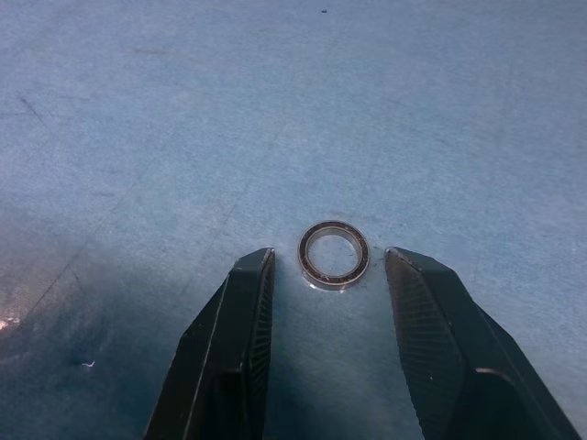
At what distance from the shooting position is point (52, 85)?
15.4 cm

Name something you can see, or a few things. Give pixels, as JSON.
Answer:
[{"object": "small ring", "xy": [334, 255]}]

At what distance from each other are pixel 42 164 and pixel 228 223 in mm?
75

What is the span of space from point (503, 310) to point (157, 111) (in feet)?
0.456

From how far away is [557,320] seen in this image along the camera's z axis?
0.098 meters

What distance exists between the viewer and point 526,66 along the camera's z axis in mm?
159

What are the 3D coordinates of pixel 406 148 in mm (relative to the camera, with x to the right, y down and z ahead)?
(43, -26, 132)

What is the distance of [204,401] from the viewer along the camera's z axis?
0.056 meters

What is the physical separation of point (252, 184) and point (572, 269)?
10.1cm

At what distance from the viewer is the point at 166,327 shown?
0.320 ft

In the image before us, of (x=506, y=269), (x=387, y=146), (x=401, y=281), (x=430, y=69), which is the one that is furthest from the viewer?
(x=430, y=69)

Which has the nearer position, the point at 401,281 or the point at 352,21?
the point at 401,281

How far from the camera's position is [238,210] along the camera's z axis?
11.8 centimetres

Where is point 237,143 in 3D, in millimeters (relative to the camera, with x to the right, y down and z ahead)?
(-20, -28, 134)

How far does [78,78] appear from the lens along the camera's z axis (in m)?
0.157

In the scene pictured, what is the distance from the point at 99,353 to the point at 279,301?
4.9 cm

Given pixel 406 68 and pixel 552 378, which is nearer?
pixel 552 378

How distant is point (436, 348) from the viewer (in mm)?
69
